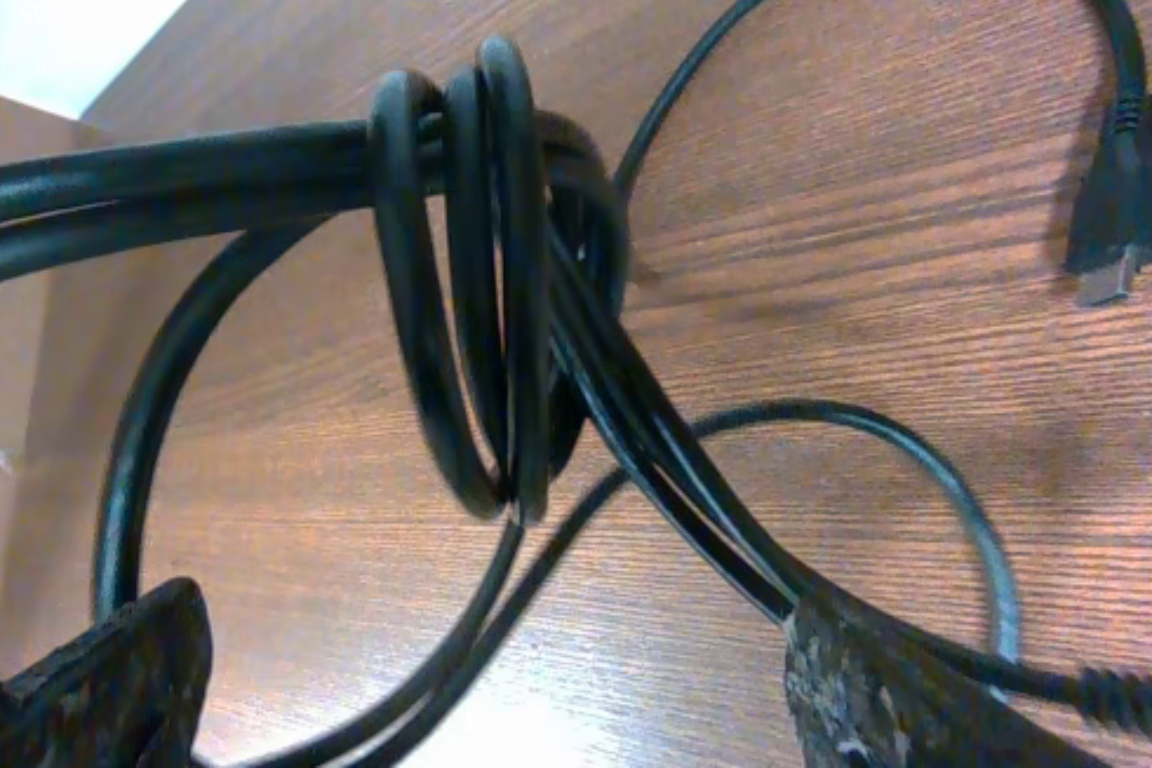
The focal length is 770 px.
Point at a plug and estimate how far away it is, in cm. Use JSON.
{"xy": [1124, 203], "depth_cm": 18.1}
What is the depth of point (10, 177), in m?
0.08
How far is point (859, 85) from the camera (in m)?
0.24
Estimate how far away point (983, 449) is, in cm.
19.7
